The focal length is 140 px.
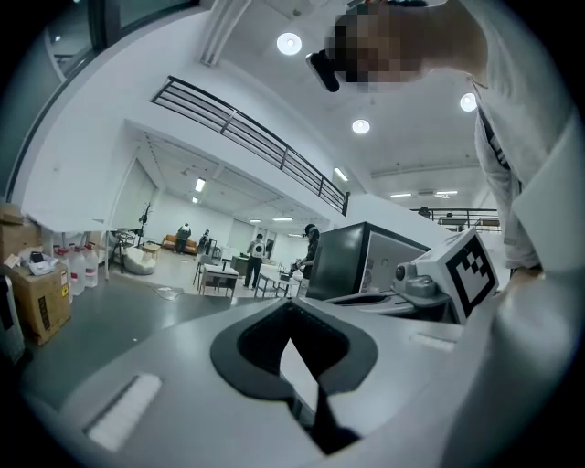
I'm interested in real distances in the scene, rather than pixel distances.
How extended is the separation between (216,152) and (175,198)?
5068mm

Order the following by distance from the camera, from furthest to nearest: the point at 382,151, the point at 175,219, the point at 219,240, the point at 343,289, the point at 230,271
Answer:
the point at 219,240
the point at 175,219
the point at 382,151
the point at 230,271
the point at 343,289

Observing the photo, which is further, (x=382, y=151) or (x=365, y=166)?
(x=365, y=166)

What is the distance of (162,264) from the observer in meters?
3.278

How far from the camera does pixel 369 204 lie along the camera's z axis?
14.407 ft

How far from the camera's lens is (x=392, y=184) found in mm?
6065

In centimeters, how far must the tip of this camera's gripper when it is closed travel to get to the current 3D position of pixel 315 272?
53.2

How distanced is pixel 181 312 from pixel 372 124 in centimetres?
686.3

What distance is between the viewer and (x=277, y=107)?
10.354ft

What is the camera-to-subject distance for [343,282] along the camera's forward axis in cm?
38.6

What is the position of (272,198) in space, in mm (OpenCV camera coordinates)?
(-469, -925, 4026)

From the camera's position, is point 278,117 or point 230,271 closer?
point 230,271

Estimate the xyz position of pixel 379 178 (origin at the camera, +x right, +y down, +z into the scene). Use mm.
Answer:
(4724, -2646, 6106)

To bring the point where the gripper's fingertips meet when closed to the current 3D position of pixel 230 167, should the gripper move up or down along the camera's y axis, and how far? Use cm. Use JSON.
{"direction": "up", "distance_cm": 125.8}

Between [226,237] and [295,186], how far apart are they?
5013 mm

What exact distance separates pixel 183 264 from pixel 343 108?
768.6 centimetres

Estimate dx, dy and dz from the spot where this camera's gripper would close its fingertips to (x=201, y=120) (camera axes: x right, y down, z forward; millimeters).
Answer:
(-1691, -2180, 1855)

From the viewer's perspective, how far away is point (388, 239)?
15.63 inches

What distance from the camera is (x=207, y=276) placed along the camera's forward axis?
215.1cm

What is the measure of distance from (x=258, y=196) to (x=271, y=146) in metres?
1.513

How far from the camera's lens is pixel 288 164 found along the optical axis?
345.7 centimetres

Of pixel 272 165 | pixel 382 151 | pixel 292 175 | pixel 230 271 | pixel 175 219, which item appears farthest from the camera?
pixel 175 219

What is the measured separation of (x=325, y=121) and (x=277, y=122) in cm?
203.7

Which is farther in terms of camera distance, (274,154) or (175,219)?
(175,219)

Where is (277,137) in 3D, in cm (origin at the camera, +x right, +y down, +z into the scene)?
(-28.0, -233.1, 308.2)

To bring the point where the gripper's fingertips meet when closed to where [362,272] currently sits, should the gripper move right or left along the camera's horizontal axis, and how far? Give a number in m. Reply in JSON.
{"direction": "right", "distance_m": 0.196}

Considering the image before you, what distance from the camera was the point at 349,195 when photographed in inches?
205.78
